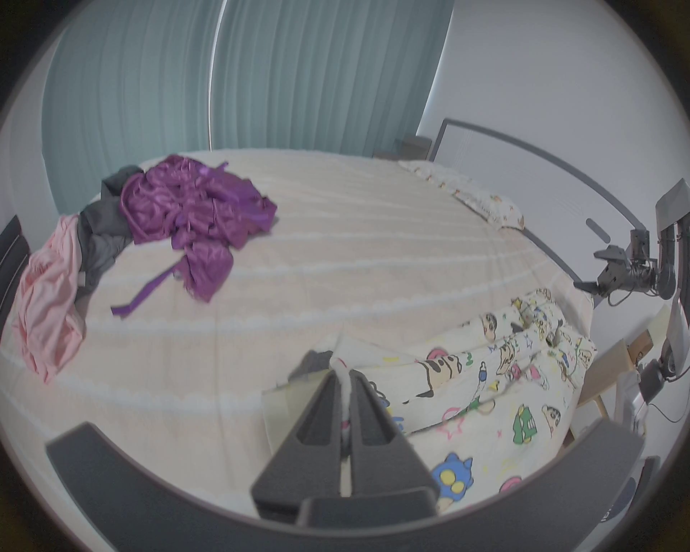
> Based on this photo, what's the distance between the surface at (x=251, y=155) and the surface at (x=288, y=193) (millimetres)?
About 560 millimetres apart.
> distance camera the surface at (x=334, y=233)
(Unit: millimetres)
About 321 millimetres.
> So how far is the surface at (x=318, y=128) from the surface at (x=334, y=233) (millimetres)?
Close to 1286 millimetres.
